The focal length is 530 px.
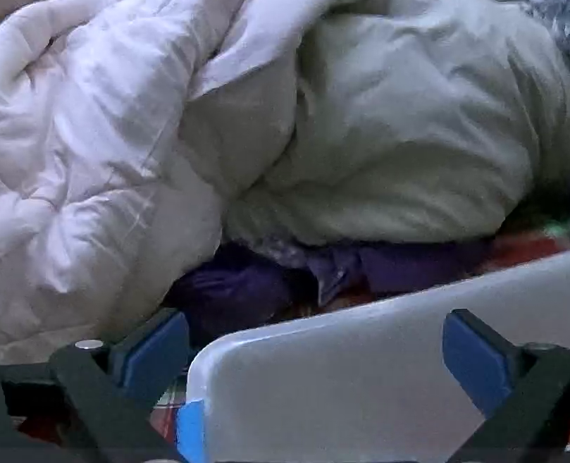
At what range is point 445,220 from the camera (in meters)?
0.478

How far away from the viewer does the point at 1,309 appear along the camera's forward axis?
317 mm

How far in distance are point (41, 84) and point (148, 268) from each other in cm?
18.8

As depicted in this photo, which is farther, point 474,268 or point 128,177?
point 474,268

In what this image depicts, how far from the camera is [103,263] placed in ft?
1.198

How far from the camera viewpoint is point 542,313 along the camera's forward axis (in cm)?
28.5

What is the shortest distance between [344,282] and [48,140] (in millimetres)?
299

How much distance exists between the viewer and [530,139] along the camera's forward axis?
498 mm

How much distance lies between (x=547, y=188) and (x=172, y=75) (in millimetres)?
443

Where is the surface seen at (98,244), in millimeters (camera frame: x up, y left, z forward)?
(-11, 134, 360)

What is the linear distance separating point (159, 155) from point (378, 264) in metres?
0.227

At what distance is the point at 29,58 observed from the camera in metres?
0.412

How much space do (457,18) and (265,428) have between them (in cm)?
39.0

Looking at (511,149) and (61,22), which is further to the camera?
(511,149)

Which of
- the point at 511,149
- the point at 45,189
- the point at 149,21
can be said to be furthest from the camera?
the point at 511,149

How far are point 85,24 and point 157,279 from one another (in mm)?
263

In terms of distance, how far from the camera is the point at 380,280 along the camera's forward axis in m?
0.492

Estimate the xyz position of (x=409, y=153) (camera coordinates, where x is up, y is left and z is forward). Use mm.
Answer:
(67, -109, 448)

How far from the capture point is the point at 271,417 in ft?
0.907

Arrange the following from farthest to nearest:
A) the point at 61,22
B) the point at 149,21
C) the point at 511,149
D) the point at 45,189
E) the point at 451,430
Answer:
the point at 511,149 > the point at 61,22 > the point at 149,21 > the point at 45,189 > the point at 451,430

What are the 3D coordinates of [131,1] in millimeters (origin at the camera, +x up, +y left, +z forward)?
(203, 140, 423)

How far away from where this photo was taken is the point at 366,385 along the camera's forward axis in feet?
0.931

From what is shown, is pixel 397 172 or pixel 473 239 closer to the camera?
pixel 397 172
